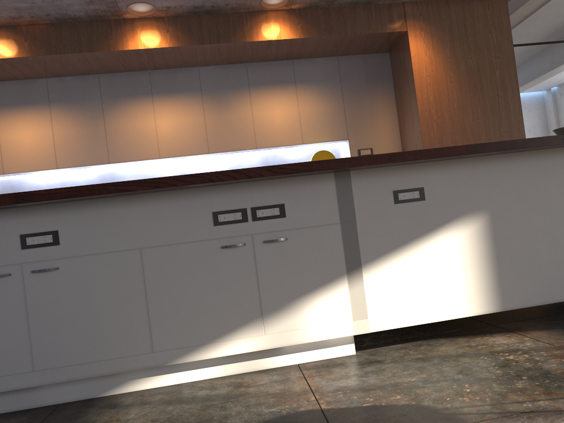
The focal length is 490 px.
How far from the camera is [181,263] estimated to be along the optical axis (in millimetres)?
2277

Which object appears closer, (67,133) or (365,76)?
(67,133)

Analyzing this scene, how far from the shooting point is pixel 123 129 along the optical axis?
4831 mm

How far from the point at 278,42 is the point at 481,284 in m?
3.13

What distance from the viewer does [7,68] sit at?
14.4 feet

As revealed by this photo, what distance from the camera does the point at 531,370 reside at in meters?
1.87

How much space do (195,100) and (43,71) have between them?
141 centimetres

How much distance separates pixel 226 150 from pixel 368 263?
2.94 metres

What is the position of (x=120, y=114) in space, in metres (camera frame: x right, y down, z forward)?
(-1.81, -1.07, 4.83)

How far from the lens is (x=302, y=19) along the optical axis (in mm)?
4572

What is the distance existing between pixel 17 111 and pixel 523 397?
16.2 ft

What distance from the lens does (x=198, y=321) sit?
2278 millimetres

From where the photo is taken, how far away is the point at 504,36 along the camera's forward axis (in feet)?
15.9

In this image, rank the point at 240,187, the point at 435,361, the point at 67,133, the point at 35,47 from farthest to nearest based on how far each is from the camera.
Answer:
the point at 67,133, the point at 35,47, the point at 240,187, the point at 435,361

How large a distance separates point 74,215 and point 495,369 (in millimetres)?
1930

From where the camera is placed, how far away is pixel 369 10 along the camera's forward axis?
4669mm

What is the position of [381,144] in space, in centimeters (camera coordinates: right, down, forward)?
(84, -83, 521)

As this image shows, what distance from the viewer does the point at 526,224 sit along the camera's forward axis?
253 cm

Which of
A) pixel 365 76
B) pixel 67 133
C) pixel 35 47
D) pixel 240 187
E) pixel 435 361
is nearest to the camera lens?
pixel 435 361

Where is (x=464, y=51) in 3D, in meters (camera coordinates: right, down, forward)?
(1.58, -1.67, 4.78)

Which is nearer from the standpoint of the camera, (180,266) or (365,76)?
(180,266)

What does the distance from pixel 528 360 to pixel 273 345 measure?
111 centimetres

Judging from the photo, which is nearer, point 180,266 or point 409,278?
point 180,266
